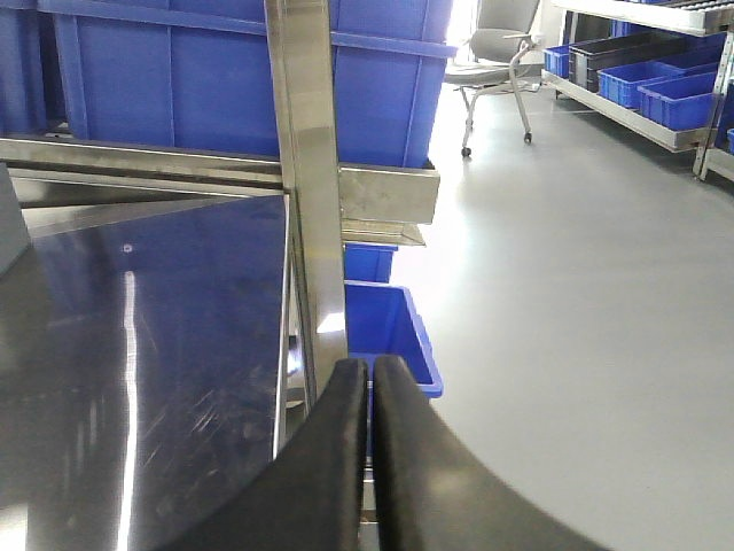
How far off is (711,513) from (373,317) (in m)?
0.779

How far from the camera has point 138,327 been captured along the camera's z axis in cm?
40.7

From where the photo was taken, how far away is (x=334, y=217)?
25.97 inches

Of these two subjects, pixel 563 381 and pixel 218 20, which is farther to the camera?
pixel 563 381

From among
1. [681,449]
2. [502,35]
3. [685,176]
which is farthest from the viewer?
[502,35]

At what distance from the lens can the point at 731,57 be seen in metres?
2.544

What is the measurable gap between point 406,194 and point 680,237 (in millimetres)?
1930

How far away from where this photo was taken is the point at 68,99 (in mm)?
676

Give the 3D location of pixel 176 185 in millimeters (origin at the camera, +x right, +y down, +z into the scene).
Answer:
(-219, -83, 657)

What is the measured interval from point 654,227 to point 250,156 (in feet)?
6.880

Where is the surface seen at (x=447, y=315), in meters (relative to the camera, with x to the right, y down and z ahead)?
(0.259, 0.183, 1.795)

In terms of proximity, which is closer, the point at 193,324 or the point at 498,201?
the point at 193,324

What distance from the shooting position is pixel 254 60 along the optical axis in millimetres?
664

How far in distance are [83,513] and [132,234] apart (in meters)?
0.330

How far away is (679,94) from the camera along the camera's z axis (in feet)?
9.988

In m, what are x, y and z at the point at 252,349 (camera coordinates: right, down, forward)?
(-0.076, 0.062, 0.381)

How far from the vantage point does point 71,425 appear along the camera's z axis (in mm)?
319

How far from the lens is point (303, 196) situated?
0.646 m

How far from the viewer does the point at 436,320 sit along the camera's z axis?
177.1 centimetres

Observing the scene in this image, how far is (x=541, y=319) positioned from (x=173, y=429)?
158.9 centimetres

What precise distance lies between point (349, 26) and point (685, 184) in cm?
258.4

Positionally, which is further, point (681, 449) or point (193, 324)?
point (681, 449)

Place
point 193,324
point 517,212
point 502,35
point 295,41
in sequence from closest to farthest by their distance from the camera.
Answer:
1. point 193,324
2. point 295,41
3. point 517,212
4. point 502,35
